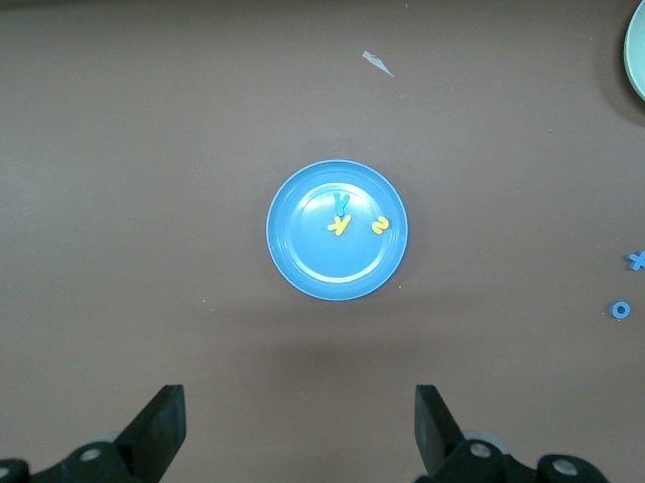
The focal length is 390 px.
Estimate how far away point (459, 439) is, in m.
0.114
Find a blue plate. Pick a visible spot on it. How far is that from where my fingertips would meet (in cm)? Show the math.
Where the fingertips would meet: at (301, 393), depth ~ 16.4 cm
Blue plate: at (313, 258), depth ~ 56.2 cm
Forward = object depth - fingertip depth = 56.2 - 16.4 = 39.8 cm
Right of the fingertips ~ -0.7 cm
Down from the fingertips ~ -4.5 cm
Straight-line distance = sqrt(forward**2 + right**2 + down**2) = sqrt(39.8**2 + (-0.7)**2 + (-4.5)**2) = 40.1 cm
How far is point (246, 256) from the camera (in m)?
0.578
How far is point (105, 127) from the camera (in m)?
0.574
